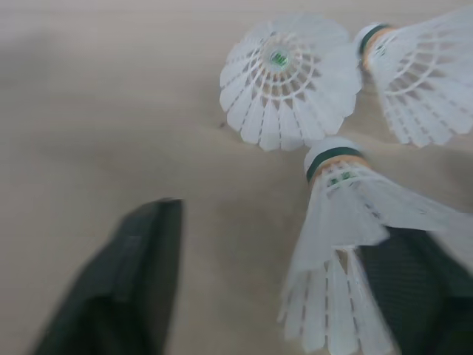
What does the shuttlecock at <291, 78> measure across in centimetres? Round it. Just the number.
7
Measure the straight-line distance from the white lid at <327, 143> to the shuttlecock at <291, 78>. I need it in centimetres. Round it. Just the number.
4
